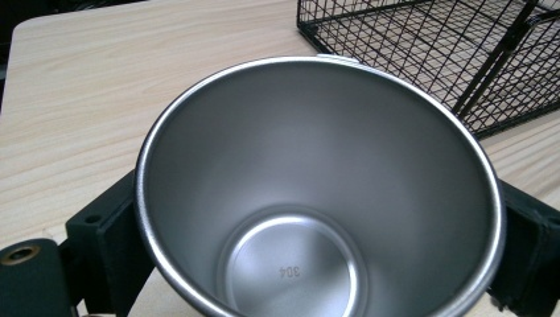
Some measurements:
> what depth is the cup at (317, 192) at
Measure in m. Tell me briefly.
Its depth is about 0.109m.
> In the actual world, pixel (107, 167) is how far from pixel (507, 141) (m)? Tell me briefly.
Best guess: 0.295m.
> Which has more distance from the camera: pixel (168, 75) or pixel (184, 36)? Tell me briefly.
Pixel (184, 36) is further.
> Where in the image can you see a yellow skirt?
This image doesn't seem to have a yellow skirt in it.
